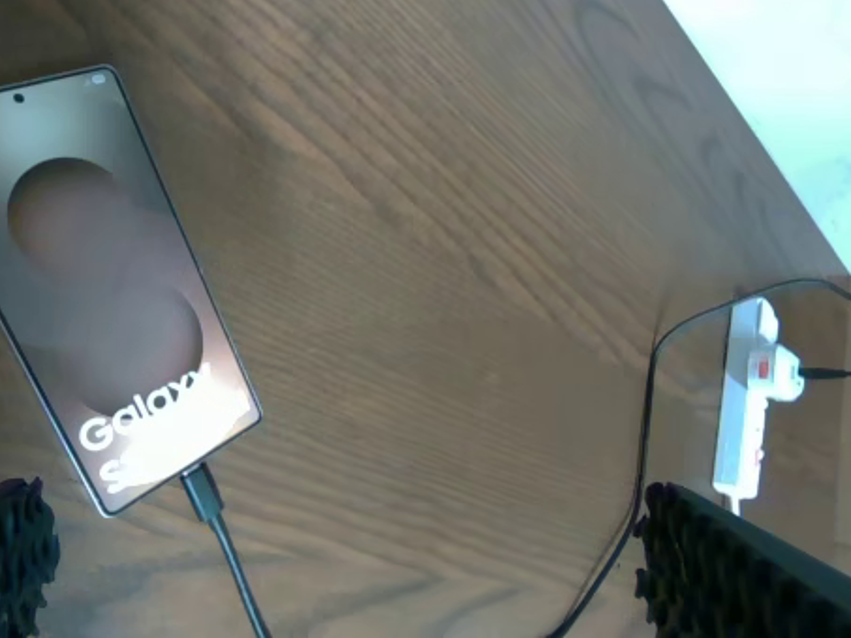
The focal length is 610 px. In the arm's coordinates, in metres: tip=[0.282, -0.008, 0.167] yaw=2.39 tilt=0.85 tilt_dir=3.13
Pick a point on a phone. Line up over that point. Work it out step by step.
Phone: pixel (29, 151)
Going straight down, the gripper lands at: (56, 415)
Error right in the image ≈ -0.015 m
Error up in the image ≈ 0.097 m
Image right, in the arm's axes = (cos(yaw), sin(yaw)) = (cos(2.39), sin(2.39)) = (-0.731, 0.683)
Image up, in the arm's axes = (-sin(yaw), cos(yaw)) = (-0.683, -0.731)
Move = error right × image right + error up × image up = -0.015 × (-0.731, 0.683) + 0.097 × (-0.683, -0.731) = (-0.055, -0.081) m
New position = tip + move = (0.282, -0.008) + (-0.055, -0.081) = (0.227, -0.089) m
Length of the move = √((-0.055)² + (-0.081)²) = 0.098 m
Lined up before the move (within 0.02 m)? 0.098 ≥ 0.02, so no
